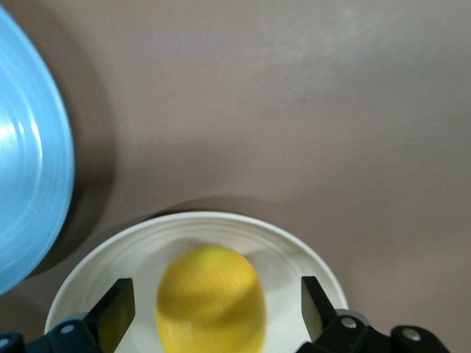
side shift to align with the beige plate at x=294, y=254	right by 4.8 cm
the yellow lemon fingertip range	1.1 cm
remaining stroke from the fingertips to the beige plate	2.1 cm
